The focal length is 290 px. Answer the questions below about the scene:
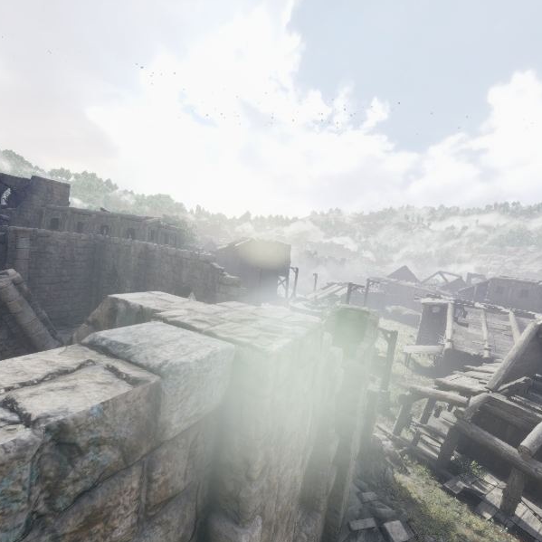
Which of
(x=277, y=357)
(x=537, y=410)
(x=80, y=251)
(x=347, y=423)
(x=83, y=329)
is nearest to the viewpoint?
(x=277, y=357)

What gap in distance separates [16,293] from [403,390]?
2247cm

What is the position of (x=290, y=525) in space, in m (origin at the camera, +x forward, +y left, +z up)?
(3.18, -0.22, -2.82)

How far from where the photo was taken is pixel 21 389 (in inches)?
53.7

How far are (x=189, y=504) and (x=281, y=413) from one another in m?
0.89

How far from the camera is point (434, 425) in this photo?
15.5 meters

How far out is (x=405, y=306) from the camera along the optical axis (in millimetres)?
54371

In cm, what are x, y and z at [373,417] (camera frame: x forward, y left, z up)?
(1130, -405, -581)

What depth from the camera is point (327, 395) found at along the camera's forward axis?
17.3 feet

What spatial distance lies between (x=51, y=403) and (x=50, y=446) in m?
0.19

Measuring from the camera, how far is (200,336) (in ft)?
7.25

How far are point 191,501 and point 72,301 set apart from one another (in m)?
21.7

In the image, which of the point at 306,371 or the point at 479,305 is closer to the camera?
the point at 306,371

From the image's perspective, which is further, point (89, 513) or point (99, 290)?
point (99, 290)

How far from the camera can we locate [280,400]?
2366mm

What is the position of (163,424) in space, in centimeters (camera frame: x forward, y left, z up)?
(164, 60, -87)

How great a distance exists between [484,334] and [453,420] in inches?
429

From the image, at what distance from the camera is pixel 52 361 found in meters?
1.67

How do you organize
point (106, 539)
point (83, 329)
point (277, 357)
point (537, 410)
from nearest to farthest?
point (106, 539) < point (277, 357) < point (83, 329) < point (537, 410)

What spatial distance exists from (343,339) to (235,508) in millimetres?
6206

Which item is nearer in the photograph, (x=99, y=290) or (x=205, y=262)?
(x=205, y=262)

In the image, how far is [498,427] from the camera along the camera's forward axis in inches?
487

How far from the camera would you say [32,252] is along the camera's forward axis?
56.3 ft
